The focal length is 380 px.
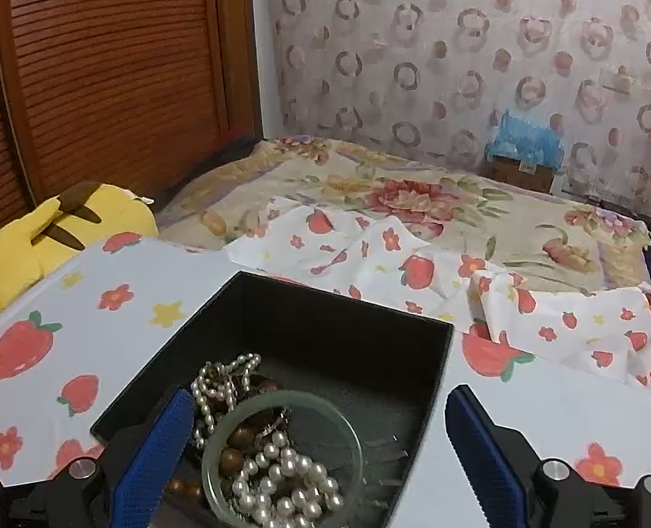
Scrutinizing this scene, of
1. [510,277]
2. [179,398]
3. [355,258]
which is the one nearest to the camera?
[179,398]

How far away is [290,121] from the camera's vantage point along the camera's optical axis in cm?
223.6

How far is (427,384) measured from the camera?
191 millimetres

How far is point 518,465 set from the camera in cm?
6.9

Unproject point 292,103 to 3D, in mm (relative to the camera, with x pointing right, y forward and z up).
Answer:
(-196, 2161, 972)

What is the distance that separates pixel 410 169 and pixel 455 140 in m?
0.796

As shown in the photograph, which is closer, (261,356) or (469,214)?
(261,356)

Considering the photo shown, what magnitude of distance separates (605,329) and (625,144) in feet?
4.661

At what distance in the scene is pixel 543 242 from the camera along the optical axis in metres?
0.887

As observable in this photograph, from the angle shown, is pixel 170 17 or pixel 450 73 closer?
pixel 170 17

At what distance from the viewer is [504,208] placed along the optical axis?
3.376 ft

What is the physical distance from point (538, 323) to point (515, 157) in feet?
4.211

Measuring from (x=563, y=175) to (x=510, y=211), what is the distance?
0.960 m

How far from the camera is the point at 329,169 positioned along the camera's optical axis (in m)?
1.233

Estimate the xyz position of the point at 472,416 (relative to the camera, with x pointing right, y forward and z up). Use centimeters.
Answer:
(4.0, 9.1, -4.0)

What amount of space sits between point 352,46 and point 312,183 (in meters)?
1.153

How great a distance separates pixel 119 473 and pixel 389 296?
654 mm

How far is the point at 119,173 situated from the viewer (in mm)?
909

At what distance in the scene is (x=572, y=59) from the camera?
1.345 meters

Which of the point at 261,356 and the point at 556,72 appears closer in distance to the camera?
the point at 261,356

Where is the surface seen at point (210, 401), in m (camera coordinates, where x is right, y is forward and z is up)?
(-0.060, 0.185, -0.072)

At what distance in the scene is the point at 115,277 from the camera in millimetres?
331

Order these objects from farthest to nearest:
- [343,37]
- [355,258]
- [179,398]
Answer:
1. [343,37]
2. [355,258]
3. [179,398]
